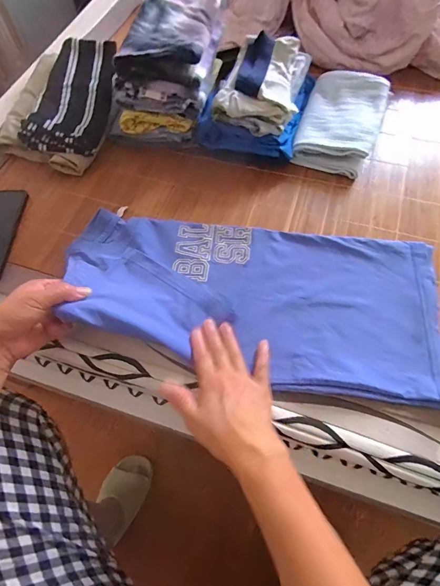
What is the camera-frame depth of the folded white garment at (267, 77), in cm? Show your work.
Edges: (291, 36), (252, 134)
Physical size parallel to the image plane ≈ 16.9 cm
Size in pixels = sqrt((291 - 252)^2 + (134 - 36)^2) = 105 px
Focal length ≈ 340 px
Depth = focal length * physical size / size in pixels = 340 * 16.9 / 105 = 54.7 cm
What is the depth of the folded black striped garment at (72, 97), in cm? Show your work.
Edges: (89, 40), (55, 152)
Physical size parallel to the image plane ≈ 20.3 cm
Size in pixels = sqrt((89 - 55)^2 + (152 - 40)^2) = 117 px
Depth = focal length * physical size / size in pixels = 340 * 20.3 / 117 = 59.0 cm
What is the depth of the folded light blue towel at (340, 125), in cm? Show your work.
Edges: (354, 71), (326, 172)
Physical size parallel to the image plane ≈ 17.7 cm
Size in pixels = sqrt((354 - 326)^2 + (172 - 71)^2) = 105 px
Depth = focal length * physical size / size in pixels = 340 * 17.7 / 105 = 57.3 cm
